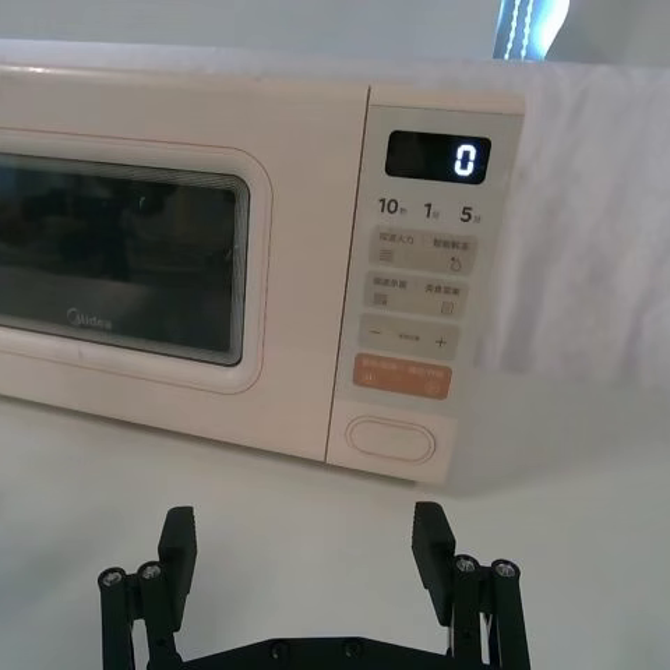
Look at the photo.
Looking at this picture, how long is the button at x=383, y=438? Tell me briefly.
At its longest, the button at x=383, y=438 measures roughly 57 mm.

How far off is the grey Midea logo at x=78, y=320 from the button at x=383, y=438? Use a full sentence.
The grey Midea logo at x=78, y=320 lies at a distance from the button at x=383, y=438 of about 227 mm.

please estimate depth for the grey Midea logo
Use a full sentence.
The grey Midea logo appears at a camera distance of 390 mm.

